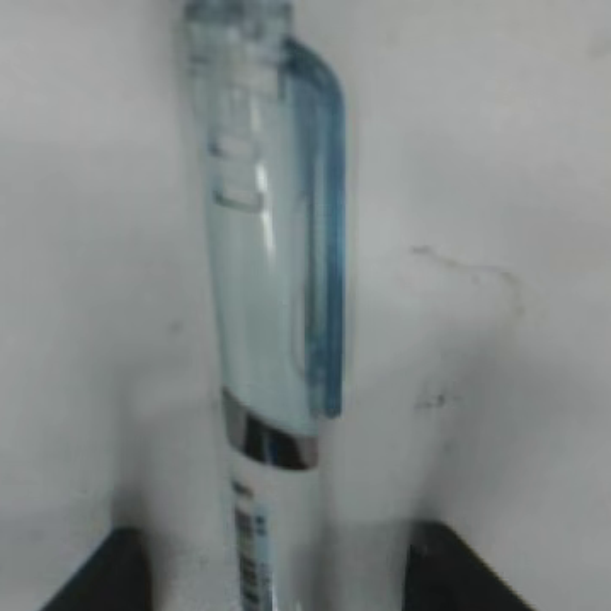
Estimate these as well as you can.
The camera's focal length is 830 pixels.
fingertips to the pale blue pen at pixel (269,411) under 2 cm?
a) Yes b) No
b)
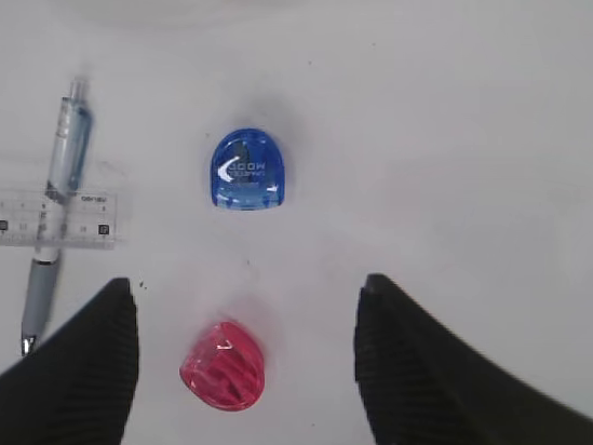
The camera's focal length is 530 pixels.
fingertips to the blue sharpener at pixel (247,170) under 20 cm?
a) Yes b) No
a)
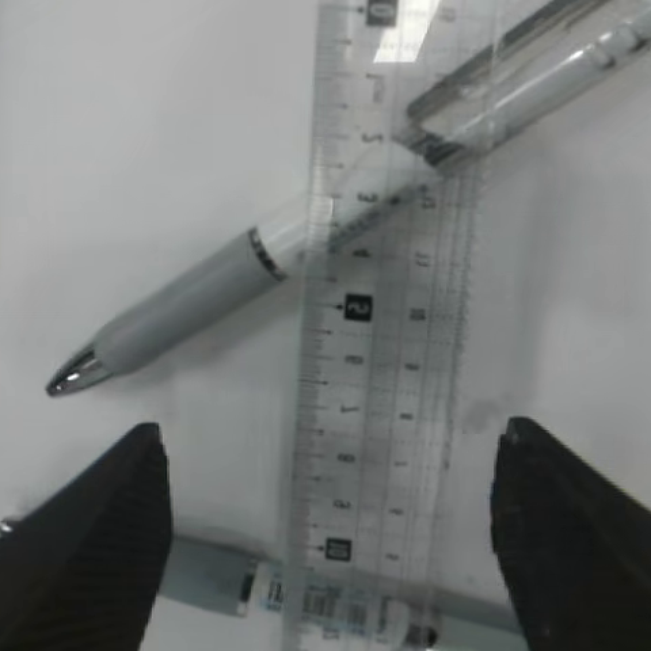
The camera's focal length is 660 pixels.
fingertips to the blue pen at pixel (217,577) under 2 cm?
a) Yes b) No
b)
